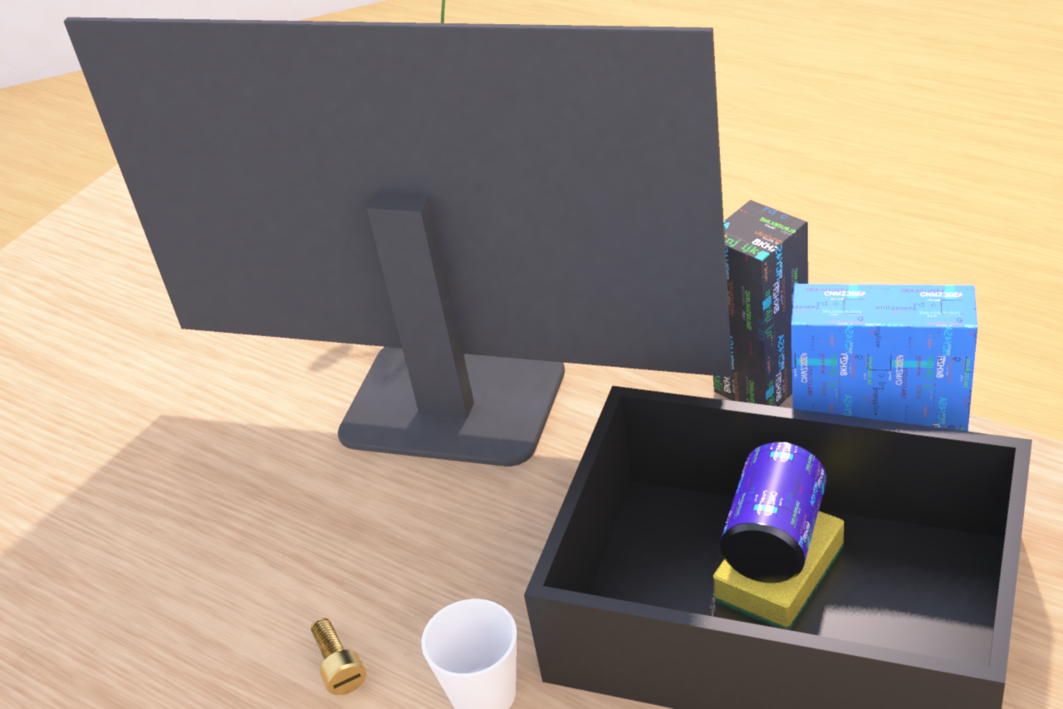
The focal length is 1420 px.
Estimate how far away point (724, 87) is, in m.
3.16
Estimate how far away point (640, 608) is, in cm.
114.7
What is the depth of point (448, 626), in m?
1.23
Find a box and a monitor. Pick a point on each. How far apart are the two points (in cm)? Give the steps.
Box: pixel (885, 351), depth ≈ 128.1 cm
Monitor: pixel (429, 203), depth ≈ 135.2 cm
Gap across the image ≈ 43.9 cm
Depth gap = 135.2 - 128.1 = 7.1 cm
Distance = sqrt(gap across the image^2 + depth gap^2) = sqrt(43.9^2 + 7.1^2) = 44.5 cm
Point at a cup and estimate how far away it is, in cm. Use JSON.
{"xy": [472, 650], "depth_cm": 125.5}
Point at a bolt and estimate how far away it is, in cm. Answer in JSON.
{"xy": [337, 661], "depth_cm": 125.1}
